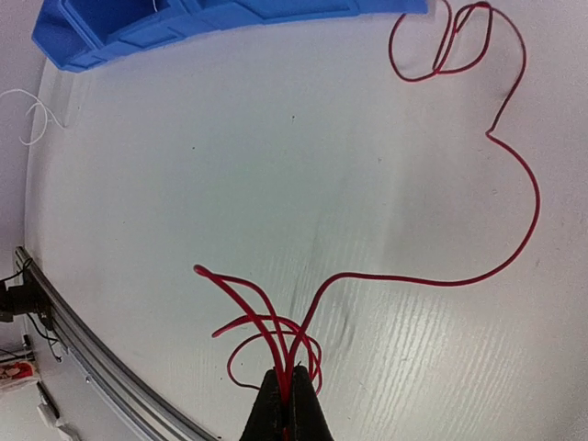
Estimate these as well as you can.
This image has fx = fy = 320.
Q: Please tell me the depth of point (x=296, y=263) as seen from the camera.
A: Around 211 mm.
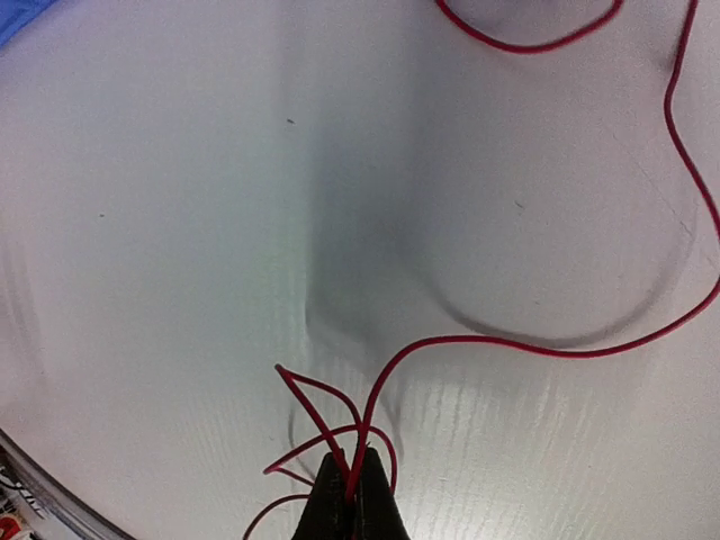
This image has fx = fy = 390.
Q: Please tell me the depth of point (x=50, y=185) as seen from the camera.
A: Around 154 mm.
